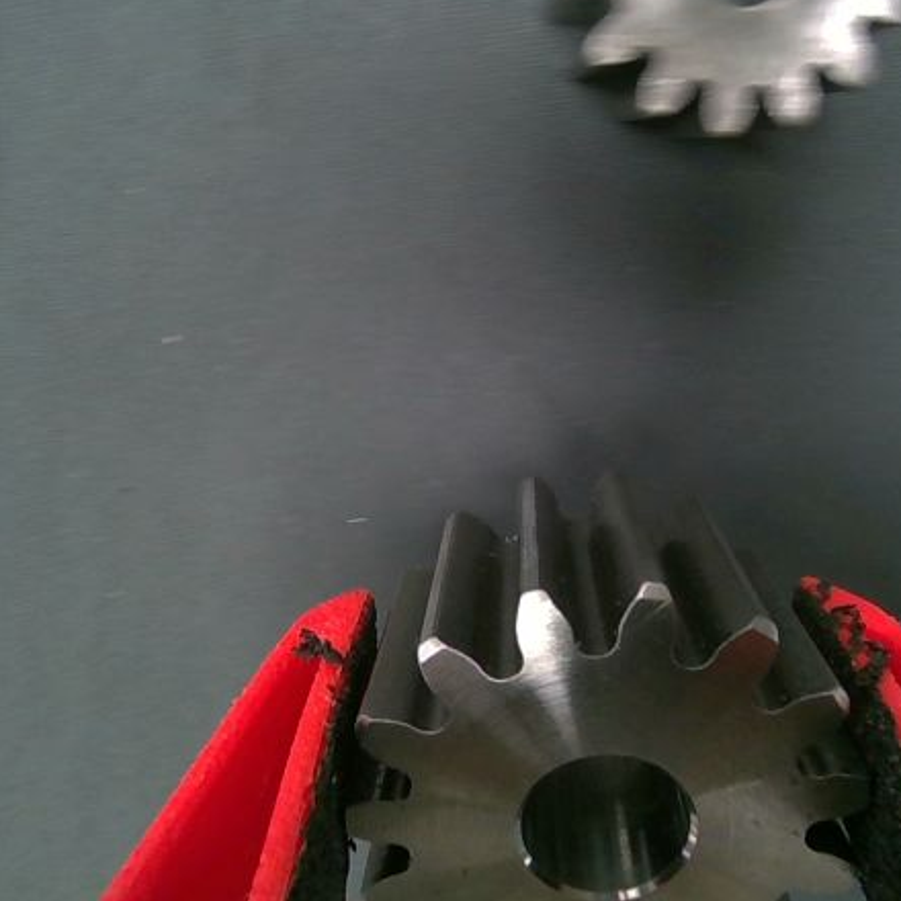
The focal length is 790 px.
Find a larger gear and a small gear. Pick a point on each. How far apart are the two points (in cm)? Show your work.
Larger gear: at (598, 723), depth ~ 7.2 cm
Small gear: at (766, 52), depth ~ 10.3 cm
Offset across the image ~ 8.0 cm
Depth offset = 10.3 - 7.2 = 3.1 cm
Straight-line distance = sqrt(offset across the image**2 + depth offset**2) = sqrt(8.0**2 + 3.1**2) = 8.6 cm
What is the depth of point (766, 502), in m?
0.129
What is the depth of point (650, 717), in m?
0.072
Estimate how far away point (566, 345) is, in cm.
11.8
